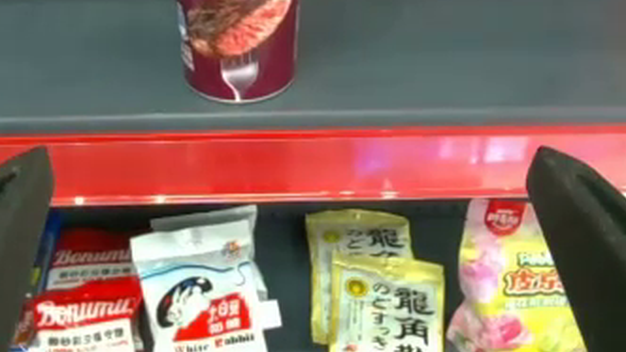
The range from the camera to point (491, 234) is 0.623 meters.
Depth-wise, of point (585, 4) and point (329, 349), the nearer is point (585, 4).
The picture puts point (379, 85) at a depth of 0.359 meters.
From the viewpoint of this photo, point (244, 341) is 0.668 meters away.
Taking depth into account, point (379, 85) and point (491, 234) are 0.314 meters apart.
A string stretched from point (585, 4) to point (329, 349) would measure 0.423 meters.
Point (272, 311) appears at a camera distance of 0.699 meters.
